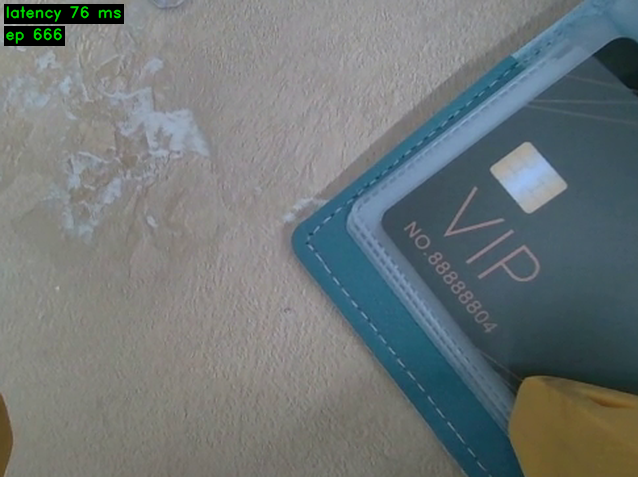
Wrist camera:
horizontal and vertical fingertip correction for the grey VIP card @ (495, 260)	Right 4.6 cm and up 2.1 cm.
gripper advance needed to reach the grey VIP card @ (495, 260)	1.7 cm.
